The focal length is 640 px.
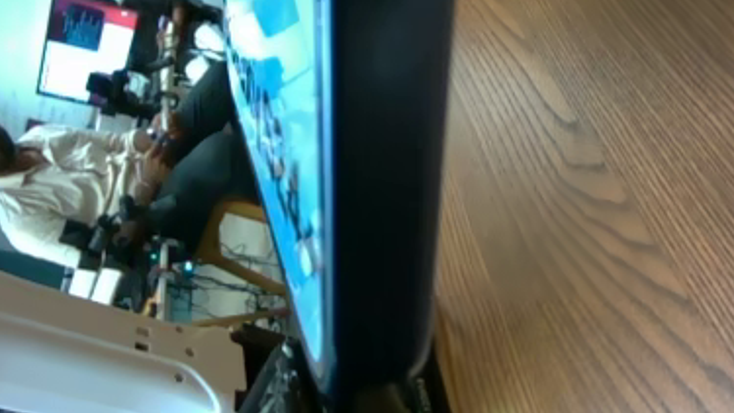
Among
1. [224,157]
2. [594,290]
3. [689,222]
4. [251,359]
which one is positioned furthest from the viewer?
[224,157]

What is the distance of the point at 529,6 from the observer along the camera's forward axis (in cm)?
45.9

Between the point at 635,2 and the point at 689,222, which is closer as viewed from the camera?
the point at 689,222

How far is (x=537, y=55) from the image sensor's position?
44.2 centimetres

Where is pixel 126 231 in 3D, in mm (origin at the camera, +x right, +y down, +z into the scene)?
(-669, 69, 1750)

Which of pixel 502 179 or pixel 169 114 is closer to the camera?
pixel 502 179

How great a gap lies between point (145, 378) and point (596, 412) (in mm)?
240

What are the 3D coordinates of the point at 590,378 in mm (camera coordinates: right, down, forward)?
(119, 92, 354)

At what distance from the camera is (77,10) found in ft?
8.688

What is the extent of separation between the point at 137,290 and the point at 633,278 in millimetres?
1648

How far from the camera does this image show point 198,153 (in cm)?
181.5

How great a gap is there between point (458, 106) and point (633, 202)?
202mm

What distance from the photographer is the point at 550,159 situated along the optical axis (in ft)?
1.350

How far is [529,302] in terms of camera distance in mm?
406

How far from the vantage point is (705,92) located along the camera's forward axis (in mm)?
319

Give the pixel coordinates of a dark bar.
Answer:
(368, 73)

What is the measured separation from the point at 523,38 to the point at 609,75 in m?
0.097

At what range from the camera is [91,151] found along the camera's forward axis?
6.489 feet
